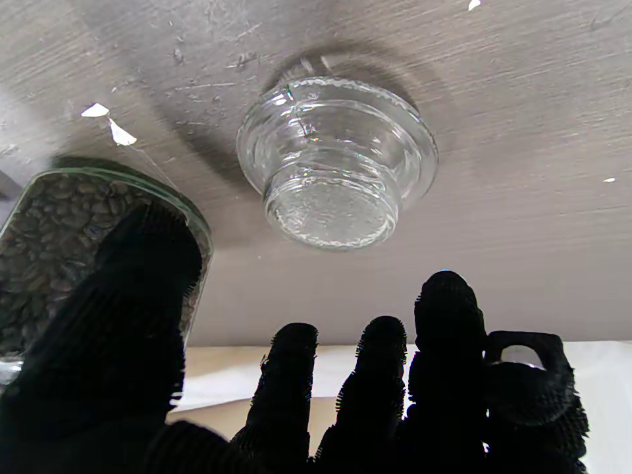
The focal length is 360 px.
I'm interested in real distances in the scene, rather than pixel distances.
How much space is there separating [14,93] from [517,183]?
0.260 metres

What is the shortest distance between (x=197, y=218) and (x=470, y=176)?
17.2cm

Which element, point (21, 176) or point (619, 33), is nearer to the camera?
point (619, 33)

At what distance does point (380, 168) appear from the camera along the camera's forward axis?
15.8 centimetres

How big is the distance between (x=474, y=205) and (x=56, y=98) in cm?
22.9

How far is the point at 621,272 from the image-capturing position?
245 millimetres

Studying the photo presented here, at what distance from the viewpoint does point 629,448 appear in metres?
0.290

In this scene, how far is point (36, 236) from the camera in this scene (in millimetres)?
203

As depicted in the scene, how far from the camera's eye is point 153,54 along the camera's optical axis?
0.161 meters

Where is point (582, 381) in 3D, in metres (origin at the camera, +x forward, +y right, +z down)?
(0.334, 0.269, 0.145)

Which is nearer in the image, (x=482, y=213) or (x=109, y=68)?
(x=109, y=68)

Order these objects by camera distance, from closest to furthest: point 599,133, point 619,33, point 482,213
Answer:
point 619,33 → point 599,133 → point 482,213

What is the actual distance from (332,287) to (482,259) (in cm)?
14.2

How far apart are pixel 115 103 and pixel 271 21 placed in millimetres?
97

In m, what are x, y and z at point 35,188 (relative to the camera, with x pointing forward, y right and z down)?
(0.220, -0.160, -0.027)

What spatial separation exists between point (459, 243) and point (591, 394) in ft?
0.783

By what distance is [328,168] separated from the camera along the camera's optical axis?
0.155 metres

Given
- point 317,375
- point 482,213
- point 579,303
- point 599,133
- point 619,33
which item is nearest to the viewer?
point 619,33

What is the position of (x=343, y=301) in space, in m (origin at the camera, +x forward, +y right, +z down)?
(0.369, 0.029, 0.067)

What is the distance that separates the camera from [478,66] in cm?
14.0

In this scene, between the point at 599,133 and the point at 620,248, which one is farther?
the point at 620,248

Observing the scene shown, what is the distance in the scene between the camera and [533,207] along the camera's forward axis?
20.3 centimetres

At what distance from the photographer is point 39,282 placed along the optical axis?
0.615 feet
